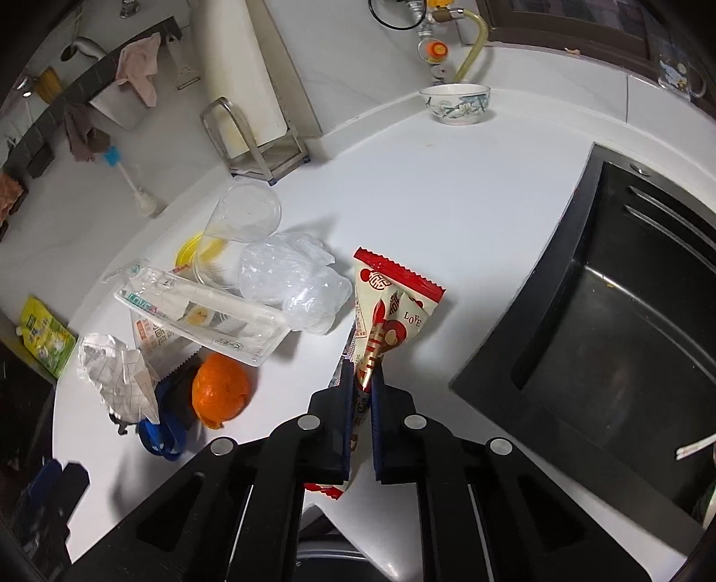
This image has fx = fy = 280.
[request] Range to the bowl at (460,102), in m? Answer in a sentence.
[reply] In camera coordinates, the bowl at (460,102) has a depth of 0.300 m.
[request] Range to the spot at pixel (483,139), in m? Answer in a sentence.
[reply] In camera coordinates, the spot at pixel (483,139) has a depth of 0.302 m.
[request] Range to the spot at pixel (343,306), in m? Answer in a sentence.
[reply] In camera coordinates, the spot at pixel (343,306) has a depth of 0.193 m.
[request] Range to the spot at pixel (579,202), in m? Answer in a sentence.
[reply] In camera coordinates, the spot at pixel (579,202) has a depth of 0.187 m.
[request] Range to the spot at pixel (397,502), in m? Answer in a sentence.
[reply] In camera coordinates, the spot at pixel (397,502) has a depth of 0.109 m.
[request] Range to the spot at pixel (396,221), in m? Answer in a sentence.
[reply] In camera coordinates, the spot at pixel (396,221) has a depth of 0.235 m.
